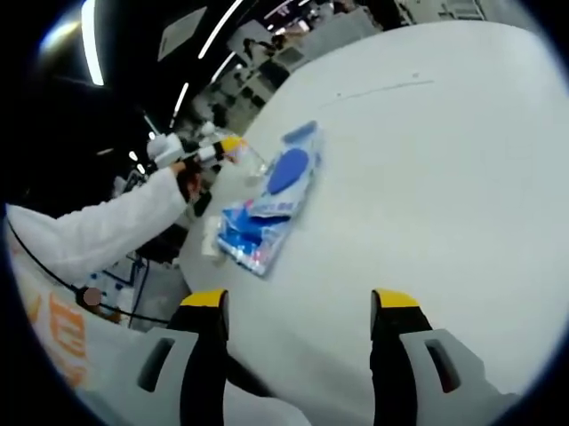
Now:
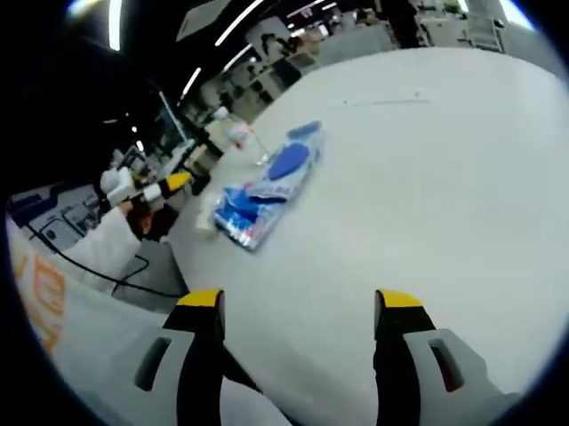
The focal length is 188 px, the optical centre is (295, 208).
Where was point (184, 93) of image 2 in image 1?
[176, 110]
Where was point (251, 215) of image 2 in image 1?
[255, 238]
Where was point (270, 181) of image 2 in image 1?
[271, 196]
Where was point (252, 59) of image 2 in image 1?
[238, 65]
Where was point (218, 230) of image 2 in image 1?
[224, 255]
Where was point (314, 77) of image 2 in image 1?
[303, 73]
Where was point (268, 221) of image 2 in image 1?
[274, 242]
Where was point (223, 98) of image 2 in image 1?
[215, 110]
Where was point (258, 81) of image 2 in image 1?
[247, 86]
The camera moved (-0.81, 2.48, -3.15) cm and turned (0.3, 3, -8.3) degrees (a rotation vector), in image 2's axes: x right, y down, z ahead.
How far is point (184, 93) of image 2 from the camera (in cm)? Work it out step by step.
Match in image 1: (176, 110)
Lens distortion: too large to triangulate
Depth ≈ 344.4 cm
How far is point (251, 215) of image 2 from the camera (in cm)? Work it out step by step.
Match in image 1: (255, 238)
Lens distortion: small
Without the rotation = (255, 238) rotated by (-0.3, -3, 8.3) degrees = (241, 233)
Shift in y = 233 − 215 = 18 px
Pixels from centre = 233 − 208 = 25 px
Depth = (focal length × move down − pixels from centre × move ahead) ÷ shift = (188 × 2.48 − 25 × (-3.15)) ÷ 18 = (466.24 − (-78.75)) ÷ 18 = 544.99 ÷ 18 = 30.3 cm
